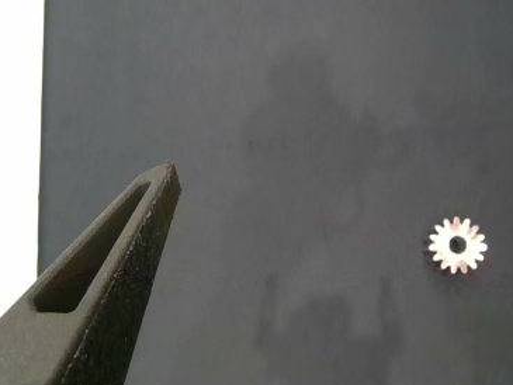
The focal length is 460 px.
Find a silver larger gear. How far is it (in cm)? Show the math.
Position in the image: (458, 246)
Edge pixels: (437, 224), (475, 263)
Span in pixels = √((475 - 437)² + (263 - 224)²) = 54 px
Actual span ≈ 4.9 cm
Depth = focal length × actual span / span in pixels = 460 × 4.9 / 54 = 41.7 cm
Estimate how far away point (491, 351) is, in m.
0.413
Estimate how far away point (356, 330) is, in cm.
42.0
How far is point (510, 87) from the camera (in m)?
0.459
